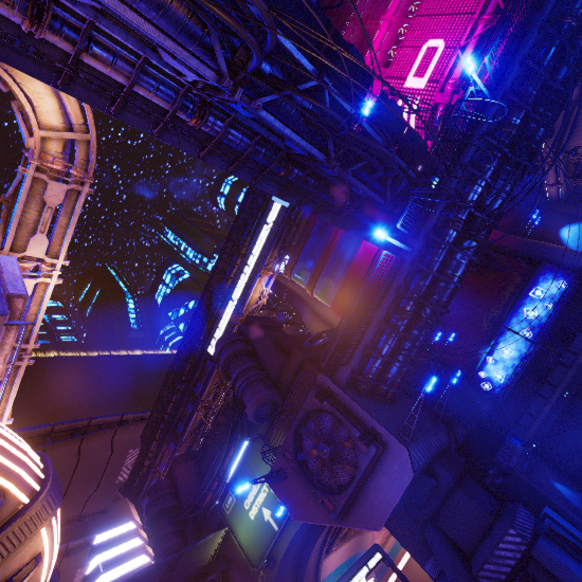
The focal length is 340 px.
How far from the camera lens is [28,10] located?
807 cm

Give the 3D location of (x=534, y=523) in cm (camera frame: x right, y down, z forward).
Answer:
(1105, 1045, 1594)

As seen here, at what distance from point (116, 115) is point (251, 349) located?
20.5 meters

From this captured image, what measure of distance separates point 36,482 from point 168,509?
3303 centimetres

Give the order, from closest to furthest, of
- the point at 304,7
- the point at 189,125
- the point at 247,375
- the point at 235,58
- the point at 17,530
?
the point at 17,530 → the point at 235,58 → the point at 189,125 → the point at 304,7 → the point at 247,375

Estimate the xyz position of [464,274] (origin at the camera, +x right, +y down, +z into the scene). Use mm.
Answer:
(8909, -899, 17368)

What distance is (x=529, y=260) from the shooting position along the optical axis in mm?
34596

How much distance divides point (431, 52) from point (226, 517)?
42.5 meters

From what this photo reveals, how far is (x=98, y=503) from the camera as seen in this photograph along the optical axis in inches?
434

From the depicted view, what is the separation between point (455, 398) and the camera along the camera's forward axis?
2690 centimetres

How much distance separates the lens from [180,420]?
5858 cm

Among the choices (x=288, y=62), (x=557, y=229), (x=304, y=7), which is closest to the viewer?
(x=288, y=62)

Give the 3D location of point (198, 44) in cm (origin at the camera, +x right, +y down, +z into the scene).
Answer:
(-231, -617, 812)

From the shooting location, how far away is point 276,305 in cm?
6528

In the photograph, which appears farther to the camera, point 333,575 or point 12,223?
point 333,575

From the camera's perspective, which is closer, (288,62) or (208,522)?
(288,62)

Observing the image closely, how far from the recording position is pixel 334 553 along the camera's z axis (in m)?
31.0

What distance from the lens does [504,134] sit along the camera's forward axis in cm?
1537

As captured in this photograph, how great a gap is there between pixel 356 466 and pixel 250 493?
14.0 meters

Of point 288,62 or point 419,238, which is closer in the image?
point 288,62

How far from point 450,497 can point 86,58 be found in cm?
2244

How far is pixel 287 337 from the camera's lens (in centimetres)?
3111

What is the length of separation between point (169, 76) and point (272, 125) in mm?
4691
